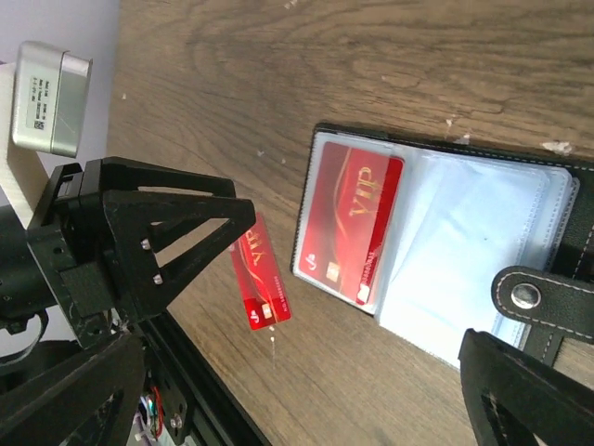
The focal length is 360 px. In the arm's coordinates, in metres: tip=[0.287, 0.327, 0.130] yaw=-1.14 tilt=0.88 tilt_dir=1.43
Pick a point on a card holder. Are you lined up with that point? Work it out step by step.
Card holder: at (570, 260)
Where the gripper would land if lowered vertically: (458, 296)
Error right in the image: about 0.042 m
Error up in the image: about 0.020 m
Image right, in the arm's axes = (cos(yaw), sin(yaw)) = (cos(-1.14), sin(-1.14)) = (0.418, -0.909)
Image up, in the arm's axes = (-sin(yaw), cos(yaw)) = (0.909, 0.418)
Move = error right * image right + error up * image up = 0.042 * (0.418, -0.909) + 0.020 * (0.909, 0.418) = (0.036, -0.030) m
Target = tip + move = (0.287, 0.327) + (0.036, -0.030) = (0.323, 0.297) m
Length of the move = sqrt(0.036^2 + (-0.030)^2) = 0.047 m
Lined up (within 0.02 m)? 0.047 >= 0.02, so no
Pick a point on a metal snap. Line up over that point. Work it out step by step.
Metal snap: at (524, 293)
Where the gripper would land if lowered vertically: (458, 296)
Error right in the image: about 0.030 m
Error up in the image: about 0.008 m
Image right, in the arm's axes = (cos(yaw), sin(yaw)) = (cos(-1.14), sin(-1.14)) = (0.418, -0.909)
Image up, in the arm's axes = (-sin(yaw), cos(yaw)) = (0.909, 0.418)
Move = error right * image right + error up * image up = 0.030 * (0.418, -0.909) + 0.008 * (0.909, 0.418) = (0.020, -0.024) m
Target = tip + move = (0.287, 0.327) + (0.020, -0.024) = (0.307, 0.303) m
Length of the move = sqrt(0.020^2 + (-0.024)^2) = 0.031 m
Lined up before moving (within 0.02 m)? 0.031 >= 0.02, so no
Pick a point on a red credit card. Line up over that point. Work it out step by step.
Red credit card: at (357, 180)
Where the gripper would land if lowered vertically: (458, 296)
Error right in the image: about -0.055 m
Error up in the image: about 0.057 m
Image right, in the arm's axes = (cos(yaw), sin(yaw)) = (cos(-1.14), sin(-1.14)) = (0.418, -0.909)
Image up, in the arm's axes = (-sin(yaw), cos(yaw)) = (0.909, 0.418)
Move = error right * image right + error up * image up = -0.055 * (0.418, -0.909) + 0.057 * (0.909, 0.418) = (0.029, 0.074) m
Target = tip + move = (0.287, 0.327) + (0.029, 0.074) = (0.316, 0.401) m
Length of the move = sqrt(0.029^2 + 0.074^2) = 0.079 m
Lined up before moving (within 0.02 m)? 0.079 >= 0.02, so no
